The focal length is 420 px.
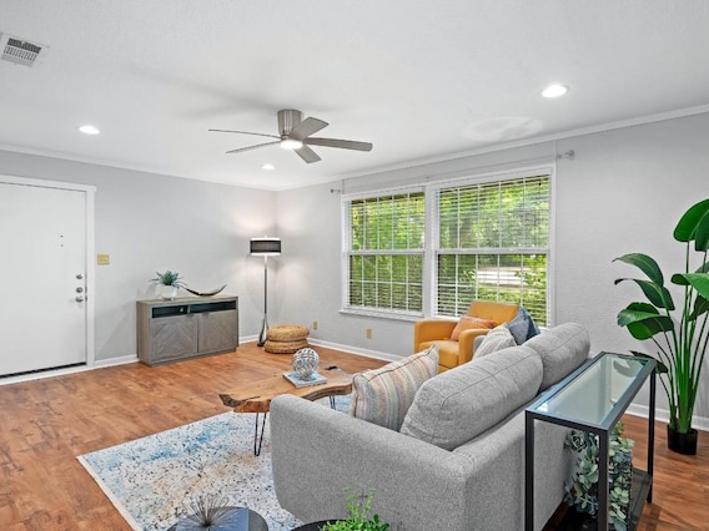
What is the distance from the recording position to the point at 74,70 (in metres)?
2.68

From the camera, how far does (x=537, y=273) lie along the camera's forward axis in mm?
4138

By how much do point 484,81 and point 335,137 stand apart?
1.68 m

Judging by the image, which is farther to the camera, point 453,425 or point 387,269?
point 387,269

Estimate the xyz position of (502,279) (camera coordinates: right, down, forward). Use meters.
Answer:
(1.56, 0.15, 4.39)

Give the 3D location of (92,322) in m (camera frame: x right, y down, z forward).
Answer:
(-3.13, 0.68, 5.11)

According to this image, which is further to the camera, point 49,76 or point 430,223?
point 430,223

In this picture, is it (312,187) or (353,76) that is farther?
(312,187)

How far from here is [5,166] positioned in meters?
4.52

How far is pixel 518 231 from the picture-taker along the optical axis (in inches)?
167

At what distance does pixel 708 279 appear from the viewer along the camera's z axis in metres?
2.27

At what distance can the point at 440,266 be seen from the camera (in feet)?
16.2

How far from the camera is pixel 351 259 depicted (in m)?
5.95

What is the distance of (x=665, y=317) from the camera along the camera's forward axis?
273 centimetres

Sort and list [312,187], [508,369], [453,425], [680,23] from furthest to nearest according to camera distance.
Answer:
1. [312,187]
2. [680,23]
3. [508,369]
4. [453,425]

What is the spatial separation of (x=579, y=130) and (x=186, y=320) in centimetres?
494

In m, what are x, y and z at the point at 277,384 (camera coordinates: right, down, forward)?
(-0.53, 0.83, 2.94)

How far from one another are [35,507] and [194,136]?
10.3 ft

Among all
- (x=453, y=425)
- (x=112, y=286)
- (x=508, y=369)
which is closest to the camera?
(x=453, y=425)

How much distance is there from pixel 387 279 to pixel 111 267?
136 inches

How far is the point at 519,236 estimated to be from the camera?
13.9 ft

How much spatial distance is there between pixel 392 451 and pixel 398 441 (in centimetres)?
4

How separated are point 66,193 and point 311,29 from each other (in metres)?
4.16
